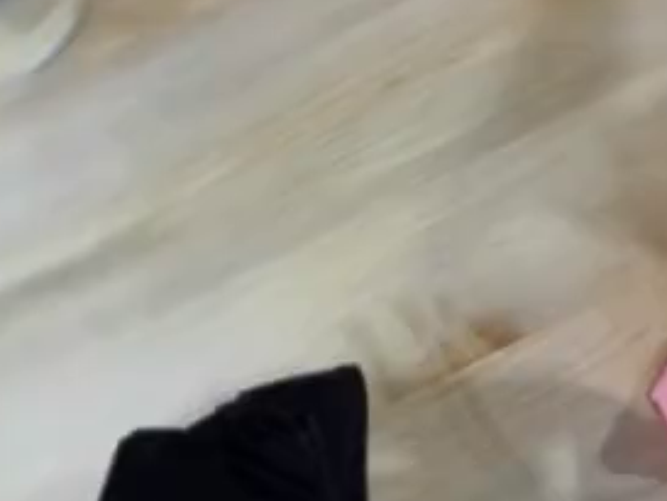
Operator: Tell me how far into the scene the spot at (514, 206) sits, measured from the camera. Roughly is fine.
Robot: Close to 45 cm.
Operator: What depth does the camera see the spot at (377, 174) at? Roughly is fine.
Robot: Close to 45 cm.
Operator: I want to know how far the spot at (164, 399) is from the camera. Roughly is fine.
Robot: 43 cm.
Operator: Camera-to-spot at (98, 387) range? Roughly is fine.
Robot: Somewhere near 44 cm.
